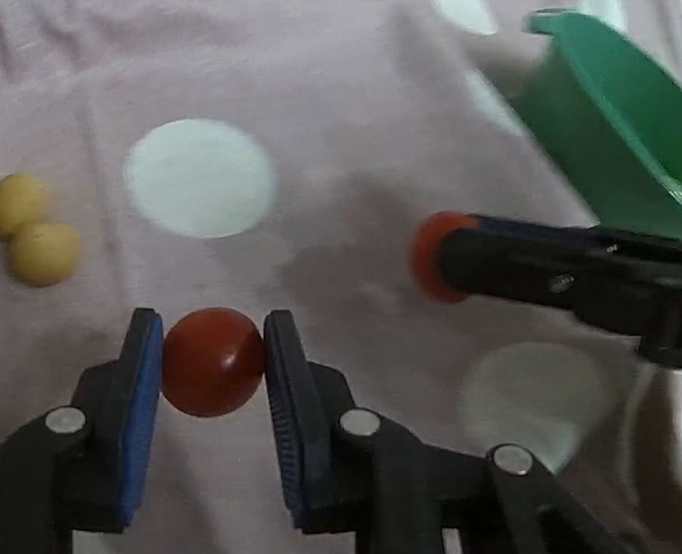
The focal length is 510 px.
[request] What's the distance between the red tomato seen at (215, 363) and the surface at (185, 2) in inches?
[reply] about 8.5 inches
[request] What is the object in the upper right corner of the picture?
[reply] It is a green, open-topped container resembling a bowl.
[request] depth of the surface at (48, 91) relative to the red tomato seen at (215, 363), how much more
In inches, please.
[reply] about 3.8 inches
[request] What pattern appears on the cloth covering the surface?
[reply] Large, pale polka dots
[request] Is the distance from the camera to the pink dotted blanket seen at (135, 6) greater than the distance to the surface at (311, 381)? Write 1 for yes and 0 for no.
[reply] 1
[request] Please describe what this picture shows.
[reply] Black gripper jaws close around a small, round, red tomato-like object above a pinkish cloth with pale dots, while another black gripper is at a second red object on the right, two yellowish balls lie on the left and a green container stands in the upper right corner.
